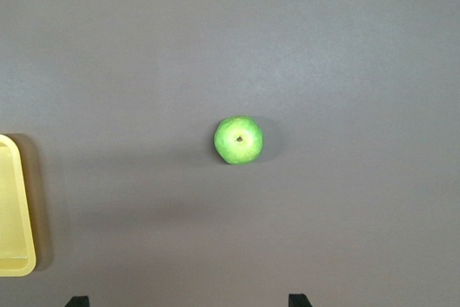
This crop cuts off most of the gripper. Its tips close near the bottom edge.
Gripper pointing at the apple with under 5 centimetres of offset from its axis? Yes or no? Answer: No
gripper pushed 30 centimetres where it points... still short of the apple? Yes or no? Answer: Yes
